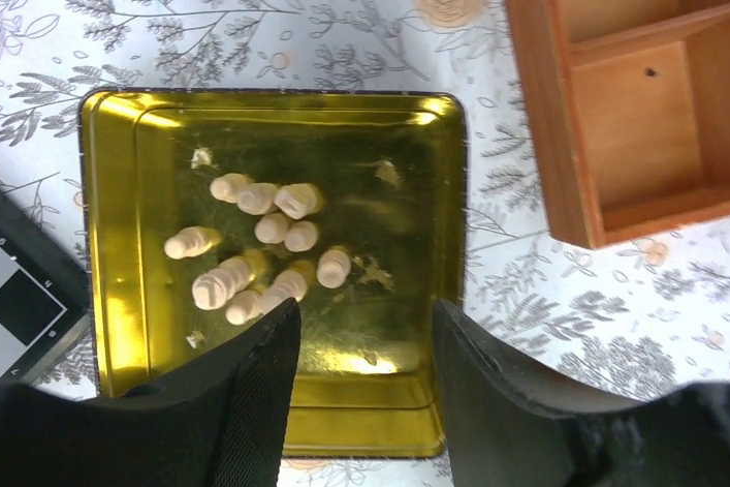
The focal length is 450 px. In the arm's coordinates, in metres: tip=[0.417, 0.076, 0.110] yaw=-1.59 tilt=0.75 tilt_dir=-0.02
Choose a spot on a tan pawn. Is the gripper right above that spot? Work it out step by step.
Tan pawn: at (302, 237)
Going straight down, the gripper lands at: (368, 262)
Offset right in the image ≈ -0.033 m
Offset up in the image ≈ 0.016 m
Image right, in the arm's axes = (cos(yaw), sin(yaw)) = (cos(-1.59), sin(-1.59)) = (-0.019, -1.000)
Image up, in the arm's axes = (-sin(yaw), cos(yaw)) = (1.000, -0.019)
Move = offset right · image right + offset up · image up = -0.033 · (-0.019, -1.000) + 0.016 · (1.000, -0.019) = (0.017, 0.033) m
Target = tip + move = (0.417, 0.076) + (0.017, 0.033) = (0.434, 0.109) m
Distance to move = √(0.017² + 0.033²) = 0.037 m
Lined up (within 0.02 m)? 0.037 ≥ 0.02, so no
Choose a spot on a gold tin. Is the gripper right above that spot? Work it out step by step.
Gold tin: at (372, 145)
Going straight down, the gripper lands at: (368, 262)
Offset right in the image ≈ 0.003 m
Offset up in the image ≈ 0.064 m
Image right, in the arm's axes = (cos(yaw), sin(yaw)) = (cos(-1.59), sin(-1.59)) = (-0.019, -1.000)
Image up, in the arm's axes = (-sin(yaw), cos(yaw)) = (1.000, -0.019)
Move = offset right · image right + offset up · image up = 0.003 · (-0.019, -1.000) + 0.064 · (1.000, -0.019) = (0.064, -0.004) m
Target = tip + move = (0.417, 0.076) + (0.064, -0.004) = (0.481, 0.072) m
Distance to move = √(0.064² + (-0.004)²) = 0.064 m
Lined up (within 0.02 m)? 0.064 ≥ 0.02, so no
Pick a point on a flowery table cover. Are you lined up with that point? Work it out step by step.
Flowery table cover: at (666, 310)
Going straight down, the gripper lands at: (368, 262)
Offset right in the image ≈ 0.175 m
Offset up in the image ≈ -0.031 m
Image right, in the arm's axes = (cos(yaw), sin(yaw)) = (cos(-1.59), sin(-1.59)) = (-0.019, -1.000)
Image up, in the arm's axes = (-sin(yaw), cos(yaw)) = (1.000, -0.019)
Move = offset right · image right + offset up · image up = 0.175 · (-0.019, -1.000) + (-0.031) · (1.000, -0.019) = (-0.034, -0.174) m
Target = tip + move = (0.417, 0.076) + (-0.034, -0.174) = (0.383, -0.098) m
Distance to move = √((-0.034)² + (-0.174)²) = 0.177 m
Lined up (within 0.02 m)? 0.177 ≥ 0.02, so no
